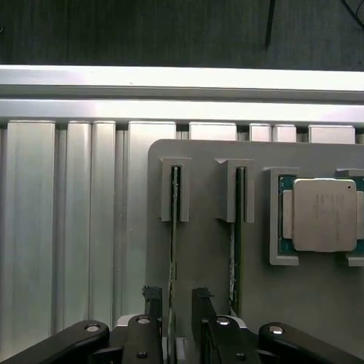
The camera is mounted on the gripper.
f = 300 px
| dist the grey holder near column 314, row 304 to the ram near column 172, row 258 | 4 inches. |
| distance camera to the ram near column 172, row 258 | 6 inches. |
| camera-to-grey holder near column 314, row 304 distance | 7 inches. |
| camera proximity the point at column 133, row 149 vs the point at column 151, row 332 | The point at column 151, row 332. |
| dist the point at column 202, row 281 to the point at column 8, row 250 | 5 inches. |
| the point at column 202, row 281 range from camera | 7 inches. |
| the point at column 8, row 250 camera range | 7 inches. |
